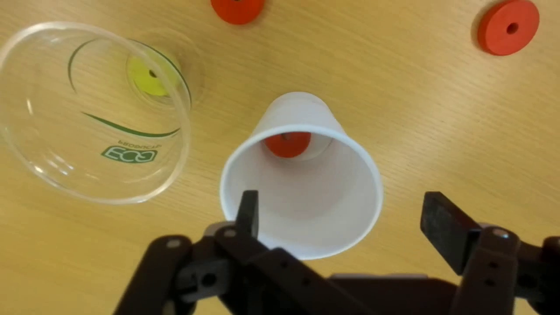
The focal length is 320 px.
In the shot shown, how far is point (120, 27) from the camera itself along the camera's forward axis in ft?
0.787

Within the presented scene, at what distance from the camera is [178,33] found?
9.47 inches

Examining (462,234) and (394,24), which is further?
(394,24)

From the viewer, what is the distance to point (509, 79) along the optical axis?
249mm

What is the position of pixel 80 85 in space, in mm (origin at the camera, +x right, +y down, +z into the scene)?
(-164, -60, 262)

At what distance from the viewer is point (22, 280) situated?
37.9 centimetres

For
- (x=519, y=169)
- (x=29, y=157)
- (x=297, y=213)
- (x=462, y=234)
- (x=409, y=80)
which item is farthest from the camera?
(x=519, y=169)

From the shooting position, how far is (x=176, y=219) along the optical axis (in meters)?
0.328

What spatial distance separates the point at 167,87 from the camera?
0.152m

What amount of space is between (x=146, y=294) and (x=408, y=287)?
0.073 m

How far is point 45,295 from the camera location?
392 millimetres

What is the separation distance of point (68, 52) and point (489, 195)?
1.144ft

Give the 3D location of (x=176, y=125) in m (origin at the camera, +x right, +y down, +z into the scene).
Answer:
(-0.090, -0.029, 0.276)

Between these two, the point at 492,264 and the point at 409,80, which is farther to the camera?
the point at 409,80

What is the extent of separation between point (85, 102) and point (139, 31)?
0.262 feet

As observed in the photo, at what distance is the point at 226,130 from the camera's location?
278mm

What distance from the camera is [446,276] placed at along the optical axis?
1.160ft

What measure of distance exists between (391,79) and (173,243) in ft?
0.690

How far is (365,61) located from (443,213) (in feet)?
0.474

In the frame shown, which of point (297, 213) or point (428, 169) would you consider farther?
point (428, 169)

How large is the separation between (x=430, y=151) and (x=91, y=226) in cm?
34.3

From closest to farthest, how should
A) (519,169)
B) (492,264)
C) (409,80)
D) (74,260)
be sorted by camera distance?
(492,264) → (409,80) → (519,169) → (74,260)

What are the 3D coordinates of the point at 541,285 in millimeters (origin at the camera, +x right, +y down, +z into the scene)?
(91, 44, 112)
